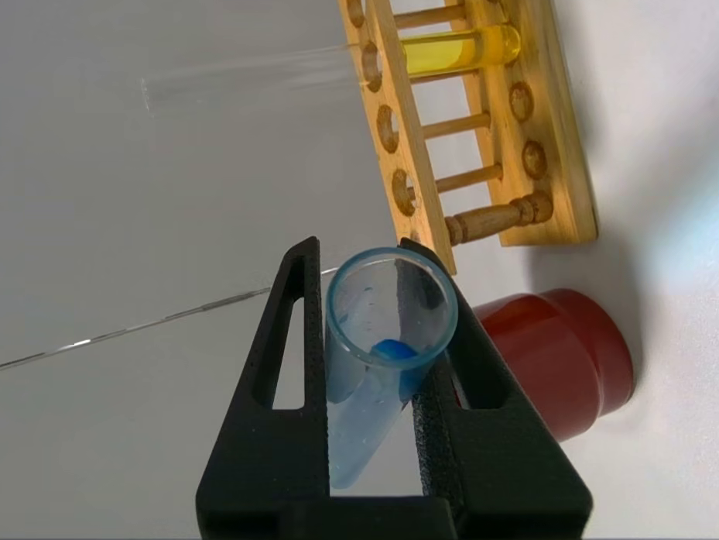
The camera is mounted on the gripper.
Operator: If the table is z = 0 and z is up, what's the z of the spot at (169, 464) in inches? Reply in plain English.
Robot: Its height is 10.2 inches.
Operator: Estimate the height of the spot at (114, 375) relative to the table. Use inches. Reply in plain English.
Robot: Its height is 10.9 inches.
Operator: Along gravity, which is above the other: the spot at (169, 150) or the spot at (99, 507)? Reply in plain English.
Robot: The spot at (99, 507) is higher.
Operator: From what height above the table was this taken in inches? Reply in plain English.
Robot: It's 7.1 inches up.
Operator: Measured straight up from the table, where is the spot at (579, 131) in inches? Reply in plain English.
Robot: It's 0.0 inches up.
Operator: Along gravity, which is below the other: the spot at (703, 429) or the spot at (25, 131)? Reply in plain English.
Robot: It's the spot at (703, 429).
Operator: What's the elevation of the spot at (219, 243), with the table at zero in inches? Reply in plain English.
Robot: Its height is 6.6 inches.
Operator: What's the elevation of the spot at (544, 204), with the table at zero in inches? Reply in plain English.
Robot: It's 0.7 inches up.
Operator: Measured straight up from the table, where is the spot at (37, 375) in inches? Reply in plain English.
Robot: Its height is 13.0 inches.
